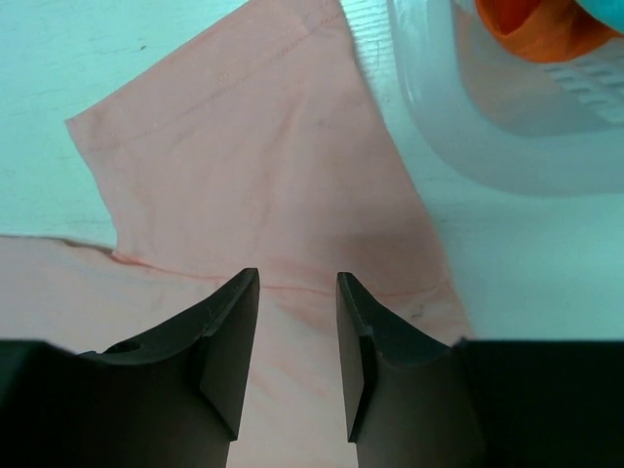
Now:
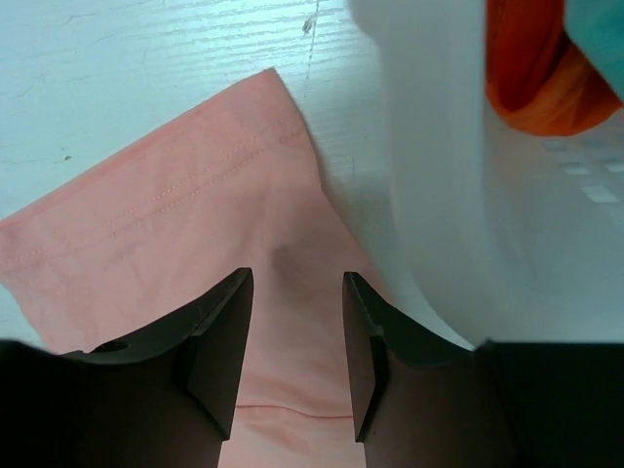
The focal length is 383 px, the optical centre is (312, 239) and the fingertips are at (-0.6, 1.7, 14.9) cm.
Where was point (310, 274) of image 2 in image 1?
[342, 153]
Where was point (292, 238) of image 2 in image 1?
[328, 118]
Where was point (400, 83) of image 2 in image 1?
out of view
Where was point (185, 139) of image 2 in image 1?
[242, 27]
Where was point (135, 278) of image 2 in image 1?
[191, 159]
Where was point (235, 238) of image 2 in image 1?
[278, 120]
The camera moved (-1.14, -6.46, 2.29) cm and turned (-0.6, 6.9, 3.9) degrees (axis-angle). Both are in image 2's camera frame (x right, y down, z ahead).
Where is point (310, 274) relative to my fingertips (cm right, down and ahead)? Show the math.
Same point in image 1: (342, 153)
Lens distortion: small
Without the rotation = (342, 153) rotated by (0.6, -6.9, -3.9) degrees = (290, 149)
Disparity in y = 149 - 274 = -125 px
Pixels from centre = 149 - 239 = -90 px
Depth = (focal length * move down - pixels from centre * move ahead) / disparity = (383 * (-6.46) - (-90) * 2.29) / (-125) = (-2474.18 - (-206.1)) / (-125) = -2268.08 / (-125) = 18.1 cm
Right of the camera = (x - centre x) * depth / focal length = (310 - 312) * 18.1 / 383 = -0.1 cm
Down from the camera = (y - centre y) * depth / focal length = (274 - 239) * 18.1 / 383 = 1.7 cm
From the fingertips = (right, down, depth) - fingertips = (-0.1, 1.7, 18.1) - (-0.6, 1.7, 14.9) = (0.5, 0.0, 3.2) cm
Between the fingers? no
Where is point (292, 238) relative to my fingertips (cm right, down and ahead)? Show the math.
Same point in image 1: (328, 118)
Lens distortion: small
Without the rotation = (328, 118) rotated by (0.6, -6.9, -3.9) degrees = (273, 114)
Disparity in y = 114 - 238 = -124 px
Pixels from centre = 114 - 239 = -125 px
Depth = (focal length * move down - pixels from centre * move ahead) / disparity = (383 * (-6.46) - (-125) * 2.29) / (-124) = (-2474.18 - (-286.25)) / (-124) = -2187.93 / (-124) = 17.6 cm
Right of the camera = (x - centre x) * depth / focal length = (292 - 312) * 17.6 / 383 = -0.9 cm
Down from the camera = (y - centre y) * depth / focal length = (238 - 239) * 17.6 / 383 = 0.0 cm
From the fingertips = (right, down, depth) - fingertips = (-0.9, 0.0, 17.6) - (-0.6, 1.7, 14.9) = (-0.3, -1.7, 2.7) cm
Between the fingers? no
